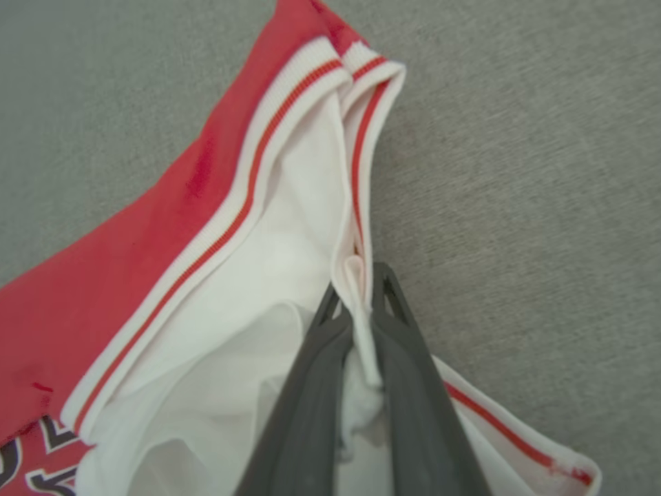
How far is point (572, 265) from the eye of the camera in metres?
0.105

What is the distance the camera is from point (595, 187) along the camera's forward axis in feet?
0.350

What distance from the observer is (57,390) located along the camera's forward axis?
148mm

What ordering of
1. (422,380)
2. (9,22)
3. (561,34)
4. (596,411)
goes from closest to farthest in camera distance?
(422,380) → (596,411) → (561,34) → (9,22)

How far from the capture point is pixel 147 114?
6.42 inches

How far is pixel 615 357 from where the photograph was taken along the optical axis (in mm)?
97

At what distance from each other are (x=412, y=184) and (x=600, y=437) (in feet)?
0.324

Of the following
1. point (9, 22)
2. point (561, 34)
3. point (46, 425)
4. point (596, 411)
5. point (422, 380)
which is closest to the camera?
point (422, 380)

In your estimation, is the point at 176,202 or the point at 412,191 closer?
the point at 412,191

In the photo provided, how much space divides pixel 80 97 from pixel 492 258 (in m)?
0.215

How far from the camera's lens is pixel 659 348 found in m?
0.095

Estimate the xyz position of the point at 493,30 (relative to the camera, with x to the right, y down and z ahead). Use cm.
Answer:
(6.3, -8.4, 12.6)

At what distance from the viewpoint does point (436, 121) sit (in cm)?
12.4

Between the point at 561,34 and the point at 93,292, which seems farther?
the point at 93,292

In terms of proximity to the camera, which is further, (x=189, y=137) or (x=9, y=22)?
(x=9, y=22)

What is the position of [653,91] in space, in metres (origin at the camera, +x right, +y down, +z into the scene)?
(0.112, -0.054, 0.107)

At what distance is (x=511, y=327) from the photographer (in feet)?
0.348

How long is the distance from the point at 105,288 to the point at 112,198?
0.136ft

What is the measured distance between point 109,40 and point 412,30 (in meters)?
0.163

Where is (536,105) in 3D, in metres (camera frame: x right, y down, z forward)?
(0.074, -0.051, 0.116)

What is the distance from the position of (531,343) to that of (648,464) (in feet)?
0.153

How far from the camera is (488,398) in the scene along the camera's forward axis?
103 mm

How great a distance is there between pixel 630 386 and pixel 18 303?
247 millimetres
